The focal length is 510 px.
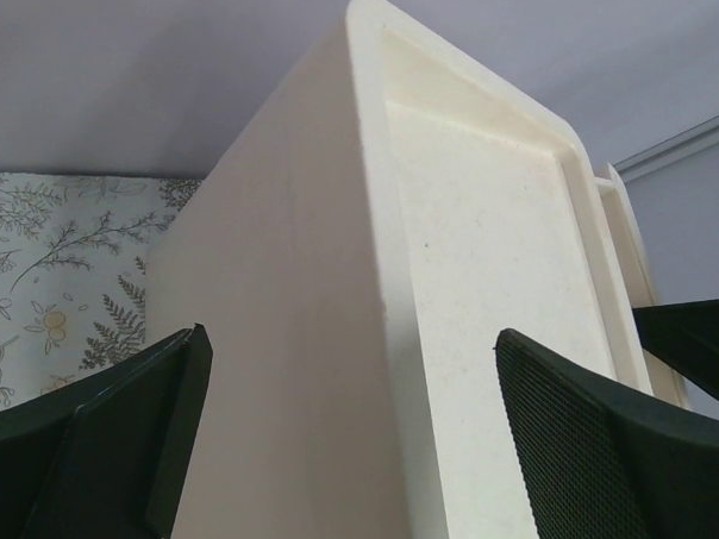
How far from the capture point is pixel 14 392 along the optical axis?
31.7 cm

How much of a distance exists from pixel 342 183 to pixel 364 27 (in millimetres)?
58

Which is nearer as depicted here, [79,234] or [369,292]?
[369,292]

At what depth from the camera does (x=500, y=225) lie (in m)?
0.255

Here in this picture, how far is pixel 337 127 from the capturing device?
0.166m

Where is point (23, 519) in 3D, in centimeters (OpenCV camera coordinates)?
(-4.5, 3.3, 6.7)

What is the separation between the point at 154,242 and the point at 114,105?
11.5 centimetres

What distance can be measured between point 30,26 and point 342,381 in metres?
0.228

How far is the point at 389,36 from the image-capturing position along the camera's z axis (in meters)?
0.189

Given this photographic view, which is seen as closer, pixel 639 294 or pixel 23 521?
pixel 23 521

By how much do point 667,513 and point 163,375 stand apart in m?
0.097

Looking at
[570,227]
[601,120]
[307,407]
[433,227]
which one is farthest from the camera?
[601,120]

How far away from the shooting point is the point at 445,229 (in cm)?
23.0

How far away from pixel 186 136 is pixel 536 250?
0.254 m

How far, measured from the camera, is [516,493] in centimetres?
20.5

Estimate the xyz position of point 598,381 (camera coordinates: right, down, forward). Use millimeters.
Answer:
(47, 22, 100)

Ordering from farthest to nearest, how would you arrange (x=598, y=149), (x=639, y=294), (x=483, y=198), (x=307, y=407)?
1. (x=598, y=149)
2. (x=639, y=294)
3. (x=483, y=198)
4. (x=307, y=407)

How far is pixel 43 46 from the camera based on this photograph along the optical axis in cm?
25.2

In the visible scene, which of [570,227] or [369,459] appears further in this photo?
[570,227]

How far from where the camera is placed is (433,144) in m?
0.239

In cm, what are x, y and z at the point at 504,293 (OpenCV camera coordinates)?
(6.8, 1.1, 24.1)

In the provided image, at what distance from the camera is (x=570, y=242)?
0.290m

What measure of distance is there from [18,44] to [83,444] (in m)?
0.248
